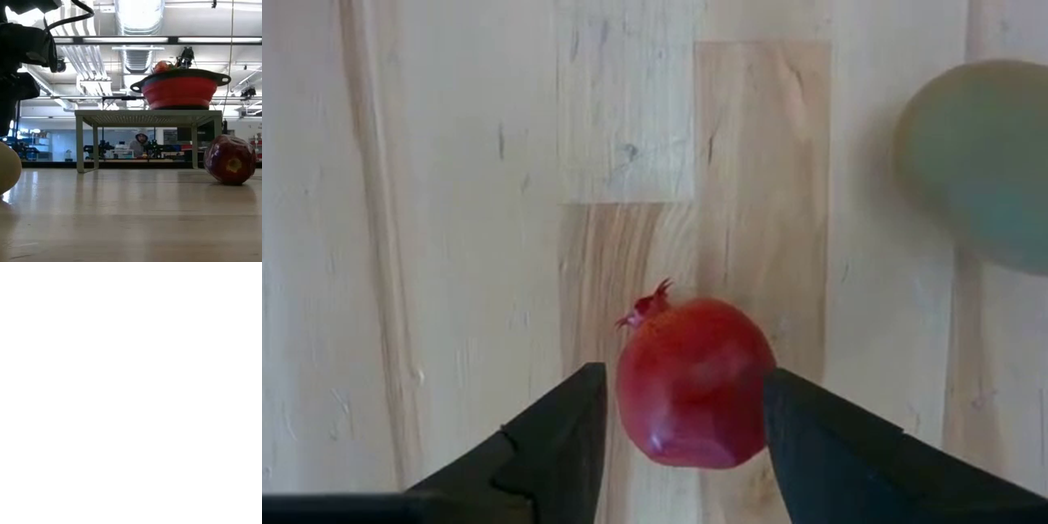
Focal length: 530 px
Question: Forward gap along the gripper's pointing direction between gripper tips and the small red fruit @ (x=694, y=383)?
Answer: 18 millimetres

Question: How much left-right adjustment before the fingers are lined up with the small red fruit @ (x=694, y=383)?
Answer: right: 4 millimetres

